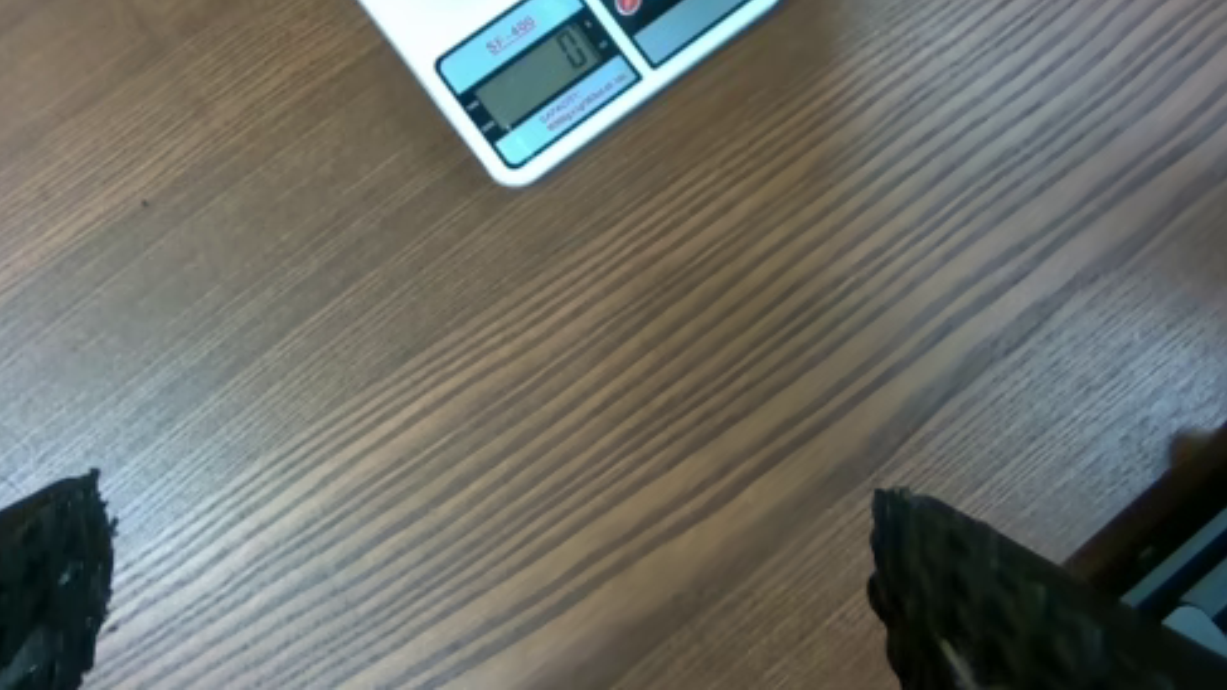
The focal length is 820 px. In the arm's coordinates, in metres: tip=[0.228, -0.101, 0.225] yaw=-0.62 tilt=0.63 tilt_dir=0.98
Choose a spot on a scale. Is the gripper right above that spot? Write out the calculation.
Scale: pixel (542, 23)
Going straight down, the gripper lands at: (516, 423)
Offset right in the image ≈ 0.010 m
Offset up in the image ≈ 0.160 m
Image right, in the arm's axes = (cos(yaw), sin(yaw)) = (cos(-0.62), sin(-0.62)) = (0.814, -0.581)
Image up, in the arm's axes = (-sin(yaw), cos(yaw)) = (0.581, 0.814)
Move = offset right × image right + offset up × image up = 0.010 × (0.814, -0.581) + 0.160 × (0.581, 0.814) = (0.101, 0.124) m
Goal = tip + move = (0.228, -0.101) + (0.101, 0.124) = (0.329, 0.023) m
Length of the move = √(0.101² + 0.124²) = 0.160 m
Lined up (within 0.02 m)? 0.160 ≥ 0.02, so no
